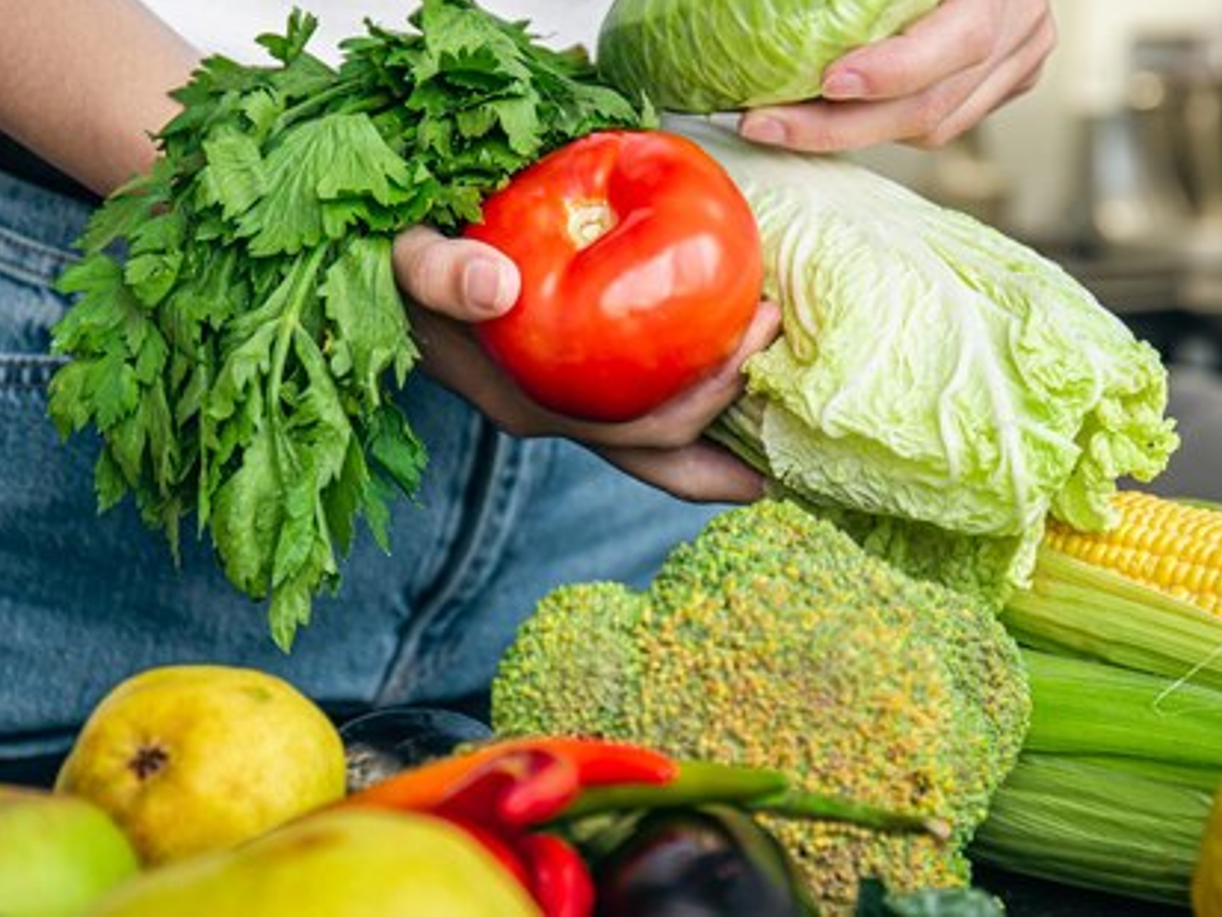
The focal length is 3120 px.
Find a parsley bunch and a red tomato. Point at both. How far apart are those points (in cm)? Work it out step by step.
Parsley bunch: at (294, 282), depth ≈ 98.9 cm
Red tomato: at (622, 273), depth ≈ 98.2 cm
Offset across the image ≈ 10.4 cm
Depth offset = 98.9 − 98.2 = 0.7 cm
Straight-line distance = √(offset across the image² + depth offset²) = √(10.4² + 0.7²) = 10.4 cm
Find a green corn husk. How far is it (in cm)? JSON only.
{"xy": [1158, 634], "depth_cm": 100.0}
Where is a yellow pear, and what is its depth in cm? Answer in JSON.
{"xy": [205, 758], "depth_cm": 85.6}
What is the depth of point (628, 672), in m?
0.930
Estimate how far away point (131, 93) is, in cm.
107.2
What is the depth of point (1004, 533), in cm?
102.5
